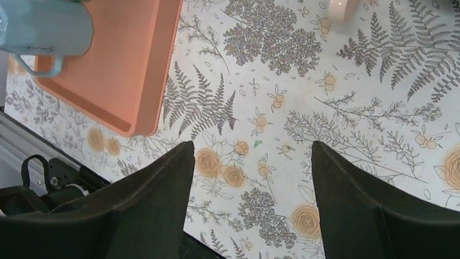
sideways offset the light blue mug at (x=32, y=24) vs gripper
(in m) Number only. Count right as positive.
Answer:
-0.274
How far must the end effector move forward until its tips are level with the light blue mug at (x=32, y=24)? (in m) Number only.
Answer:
0.246
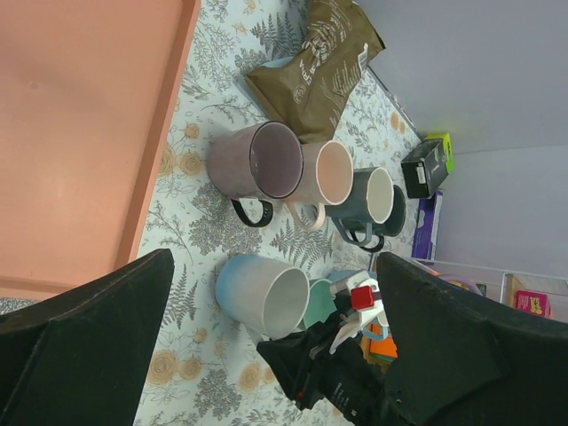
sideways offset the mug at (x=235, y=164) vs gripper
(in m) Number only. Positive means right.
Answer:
-0.046
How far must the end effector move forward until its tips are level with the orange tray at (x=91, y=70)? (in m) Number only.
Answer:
0.227
